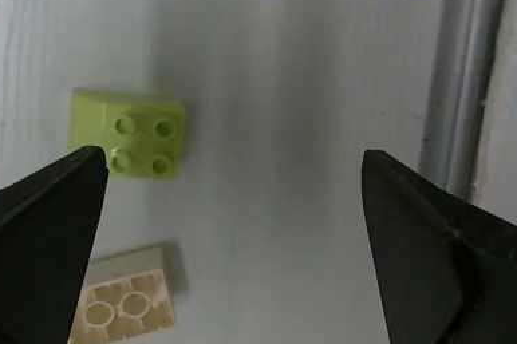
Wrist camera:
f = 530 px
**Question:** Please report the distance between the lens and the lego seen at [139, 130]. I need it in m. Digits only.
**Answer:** 0.214

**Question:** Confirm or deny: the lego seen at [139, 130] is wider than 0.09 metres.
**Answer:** no

